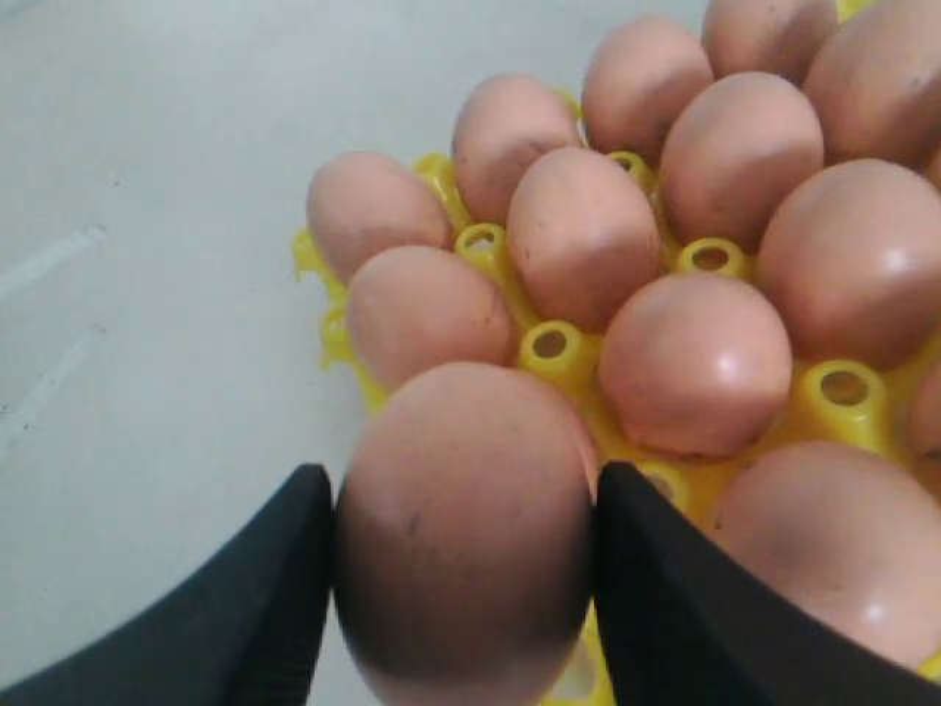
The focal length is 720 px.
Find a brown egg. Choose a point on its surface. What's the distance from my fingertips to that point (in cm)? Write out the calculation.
Where the fingertips would meet: at (465, 515), depth: about 12.0 cm
Brown egg: at (694, 366), depth: about 15.1 cm
Forward = object depth - fingertip depth = 15.1 - 12.0 = 3.1 cm
Right of the fingertips: about 4.8 cm
Down from the fingertips: about -2.3 cm
Straight-line distance = sqrt(forward^2 + right^2 + down^2) = sqrt(3.1^2 + 4.8^2 + (-2.3)^2) = 6.2 cm
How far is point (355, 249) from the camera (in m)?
0.22
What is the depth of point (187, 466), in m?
0.26
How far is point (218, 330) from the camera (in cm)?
30.1
